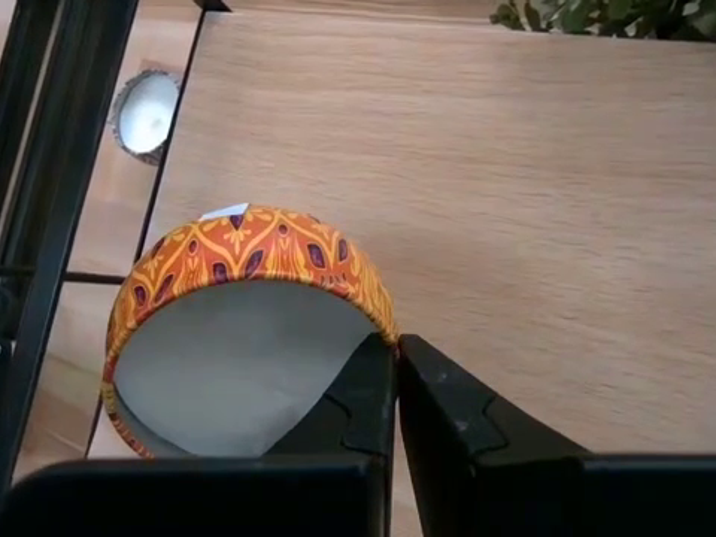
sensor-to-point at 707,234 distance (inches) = 4.4
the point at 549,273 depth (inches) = 4.8
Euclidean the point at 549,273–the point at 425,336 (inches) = 1.4
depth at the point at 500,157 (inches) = 5.1
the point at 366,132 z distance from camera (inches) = 5.6
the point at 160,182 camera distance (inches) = 6.5
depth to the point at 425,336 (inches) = 5.2
